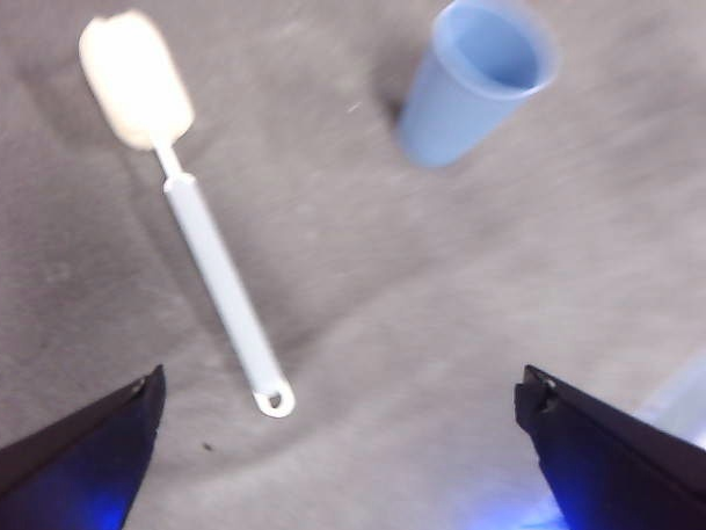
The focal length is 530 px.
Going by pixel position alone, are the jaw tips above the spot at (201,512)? Yep
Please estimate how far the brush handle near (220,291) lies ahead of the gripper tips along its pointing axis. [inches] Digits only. 8
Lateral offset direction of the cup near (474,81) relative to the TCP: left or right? right
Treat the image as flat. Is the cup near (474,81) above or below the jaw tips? Above
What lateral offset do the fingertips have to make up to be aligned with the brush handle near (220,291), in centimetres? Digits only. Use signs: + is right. -8
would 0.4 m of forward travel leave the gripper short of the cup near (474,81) Nope
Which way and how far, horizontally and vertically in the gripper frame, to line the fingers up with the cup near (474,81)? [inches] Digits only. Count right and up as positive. 3, 3
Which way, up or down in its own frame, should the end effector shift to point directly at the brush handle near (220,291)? down
